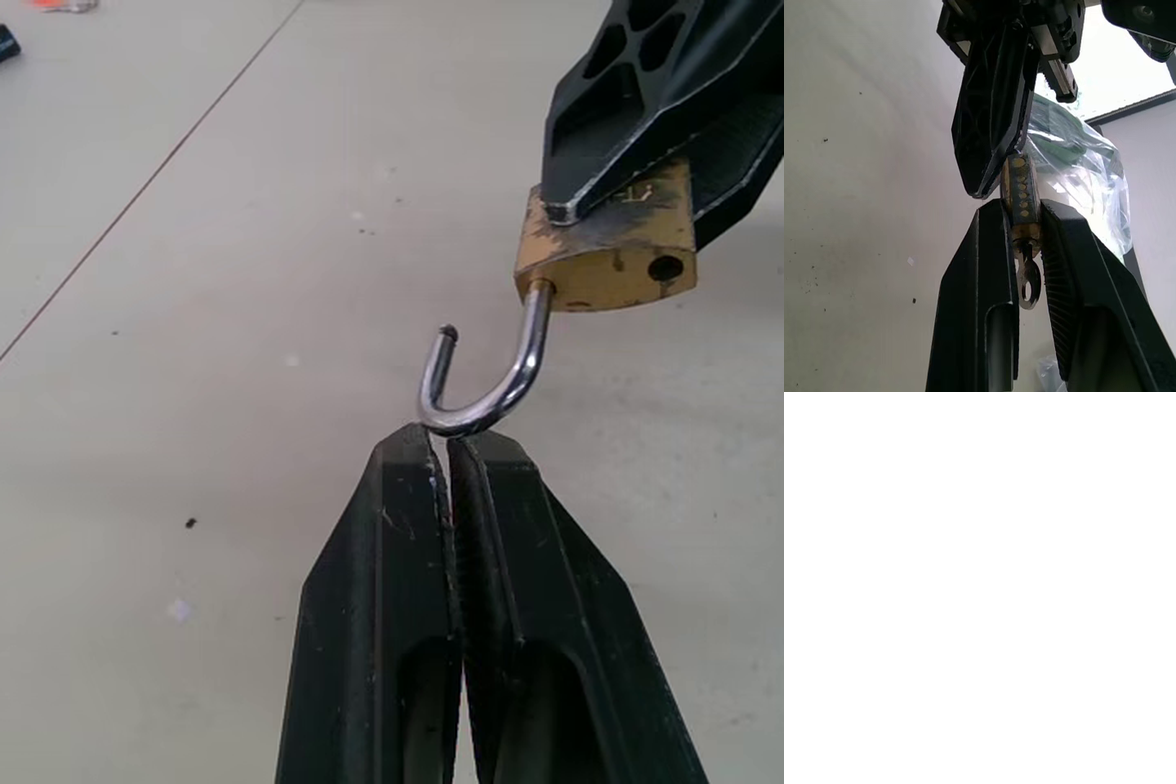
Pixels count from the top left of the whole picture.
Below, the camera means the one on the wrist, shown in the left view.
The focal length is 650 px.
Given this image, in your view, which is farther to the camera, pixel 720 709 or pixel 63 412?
pixel 63 412

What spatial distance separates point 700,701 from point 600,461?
2.77 inches

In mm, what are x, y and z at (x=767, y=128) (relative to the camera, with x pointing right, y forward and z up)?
(61, 106, 43)

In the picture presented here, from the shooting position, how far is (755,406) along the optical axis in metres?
0.218

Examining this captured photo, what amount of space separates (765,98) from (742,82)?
0.54 inches

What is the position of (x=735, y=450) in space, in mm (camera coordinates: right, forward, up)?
(109, 206, -18)

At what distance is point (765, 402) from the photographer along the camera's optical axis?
21.9 cm

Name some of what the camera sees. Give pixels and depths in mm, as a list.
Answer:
- silvery shackle (515,387): 95 mm
- brass padlock (610,249): 92 mm

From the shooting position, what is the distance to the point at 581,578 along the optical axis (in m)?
0.064

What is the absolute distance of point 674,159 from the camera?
10.0 centimetres

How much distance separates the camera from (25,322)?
0.222 m

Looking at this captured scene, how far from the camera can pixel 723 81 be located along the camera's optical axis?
0.314 ft

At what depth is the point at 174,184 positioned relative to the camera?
28.1 cm

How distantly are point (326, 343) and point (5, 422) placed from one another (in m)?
0.104

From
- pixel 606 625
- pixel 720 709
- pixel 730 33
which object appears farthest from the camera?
pixel 720 709

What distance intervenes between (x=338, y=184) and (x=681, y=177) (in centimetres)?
21.1

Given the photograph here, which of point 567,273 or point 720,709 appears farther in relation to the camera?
point 720,709

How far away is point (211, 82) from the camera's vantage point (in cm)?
34.3
